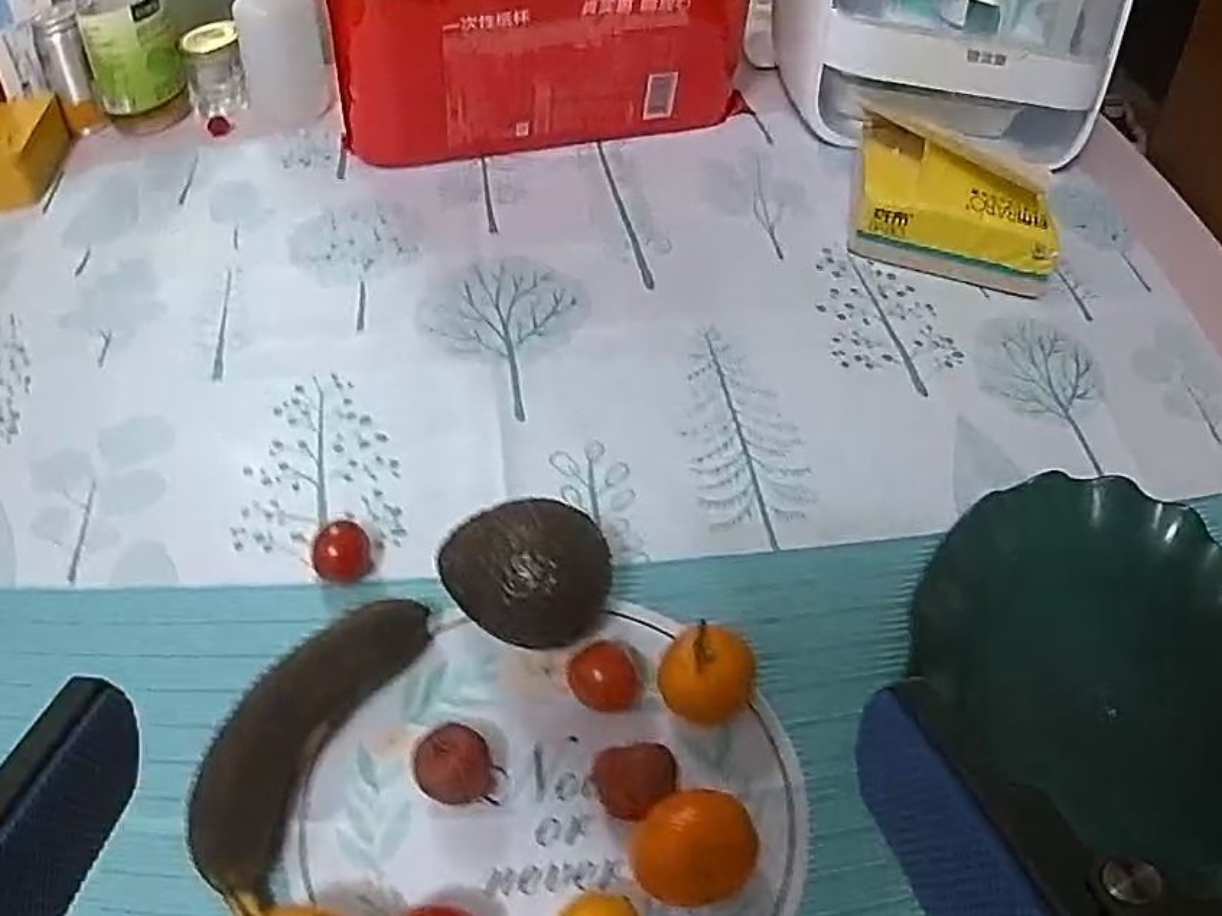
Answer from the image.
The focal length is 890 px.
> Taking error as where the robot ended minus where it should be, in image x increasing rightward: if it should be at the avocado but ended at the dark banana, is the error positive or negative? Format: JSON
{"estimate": "negative"}
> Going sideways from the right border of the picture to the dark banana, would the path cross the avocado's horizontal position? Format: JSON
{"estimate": "yes"}
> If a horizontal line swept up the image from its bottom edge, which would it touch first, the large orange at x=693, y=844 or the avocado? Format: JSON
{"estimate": "the large orange"}
